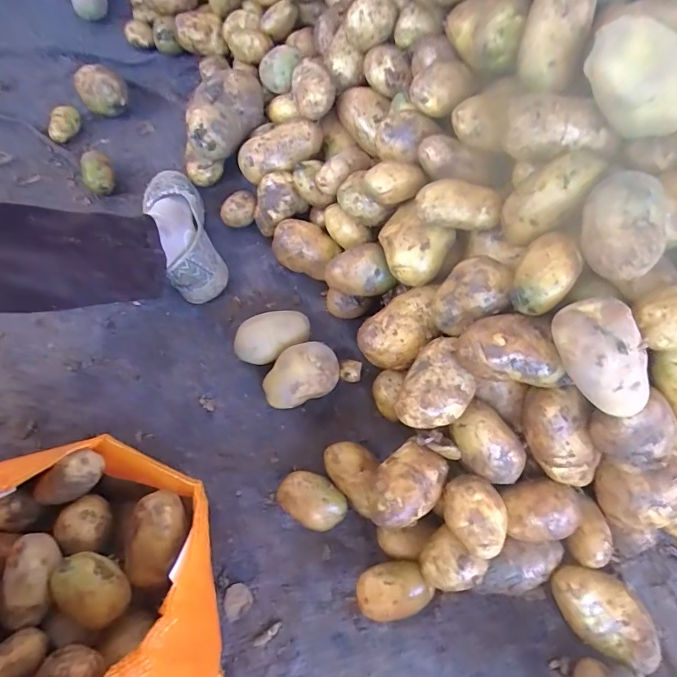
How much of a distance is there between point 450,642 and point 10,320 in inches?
27.56

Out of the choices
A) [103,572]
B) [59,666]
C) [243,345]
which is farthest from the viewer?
[243,345]

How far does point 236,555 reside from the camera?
1.645 feet

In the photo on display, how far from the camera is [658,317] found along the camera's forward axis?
1.170ft

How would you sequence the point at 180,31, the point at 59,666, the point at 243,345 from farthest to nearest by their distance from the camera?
the point at 180,31 > the point at 243,345 > the point at 59,666

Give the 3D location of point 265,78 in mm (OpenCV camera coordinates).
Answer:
(-104, -370, 623)

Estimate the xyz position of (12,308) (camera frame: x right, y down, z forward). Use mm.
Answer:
(-331, -31, 443)

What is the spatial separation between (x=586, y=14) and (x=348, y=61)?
0.299m

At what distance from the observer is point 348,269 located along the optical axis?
1.723 feet

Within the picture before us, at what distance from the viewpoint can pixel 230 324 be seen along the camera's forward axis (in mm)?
608

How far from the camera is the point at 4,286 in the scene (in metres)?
0.424

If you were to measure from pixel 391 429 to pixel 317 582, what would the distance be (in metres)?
0.194

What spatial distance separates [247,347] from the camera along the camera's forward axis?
21.30 inches

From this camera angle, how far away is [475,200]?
43.8 cm

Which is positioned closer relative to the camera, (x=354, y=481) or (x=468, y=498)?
(x=468, y=498)

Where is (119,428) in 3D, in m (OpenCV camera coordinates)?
(-0.276, 0.113, 0.548)

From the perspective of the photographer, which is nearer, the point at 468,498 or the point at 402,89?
the point at 468,498

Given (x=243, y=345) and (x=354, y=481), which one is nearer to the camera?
(x=354, y=481)

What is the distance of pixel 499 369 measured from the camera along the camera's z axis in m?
0.392

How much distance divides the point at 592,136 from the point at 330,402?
0.398 m

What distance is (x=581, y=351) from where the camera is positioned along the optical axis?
344 mm

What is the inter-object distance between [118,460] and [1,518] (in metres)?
0.135

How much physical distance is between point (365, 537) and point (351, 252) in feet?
1.097
